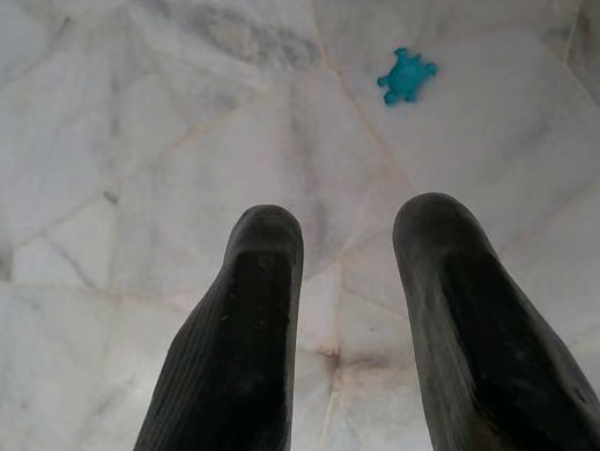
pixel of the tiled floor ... (118, 100)
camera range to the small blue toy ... 0.730m
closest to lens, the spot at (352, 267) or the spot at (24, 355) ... The spot at (352, 267)
